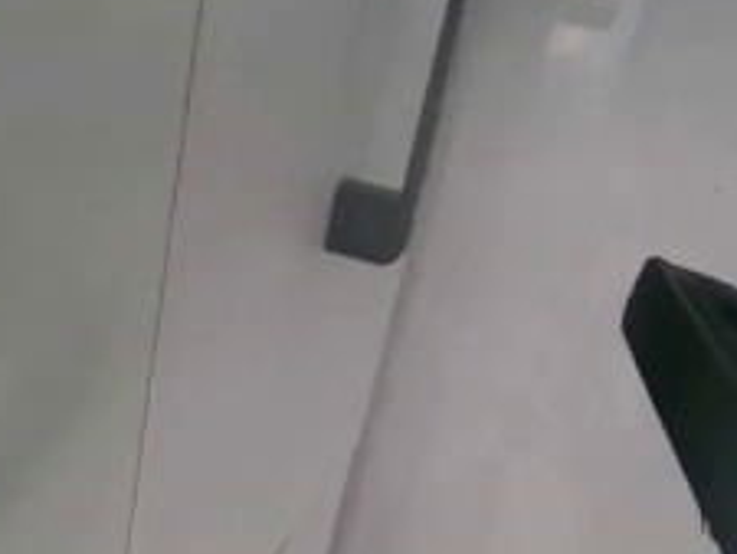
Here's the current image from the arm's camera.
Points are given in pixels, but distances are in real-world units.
The vector from the spot at pixel x=486, y=250 to the spot at pixel x=529, y=260 has a length of 0.021 m.
Comparing the spot at pixel x=365, y=552 and the spot at pixel x=529, y=260, the smaller distance from the camera belongs to the spot at pixel x=529, y=260.
Between the spot at pixel x=47, y=149 and the spot at pixel x=486, y=250, the more distant from the lens is the spot at pixel x=486, y=250.
The camera's distance to the spot at pixel x=542, y=431 comes out to 0.586 m.
The spot at pixel x=617, y=165 appears at a camera distance of 0.533 m.
The distance from the camera to the spot at pixel x=542, y=535 is 0.607 m.
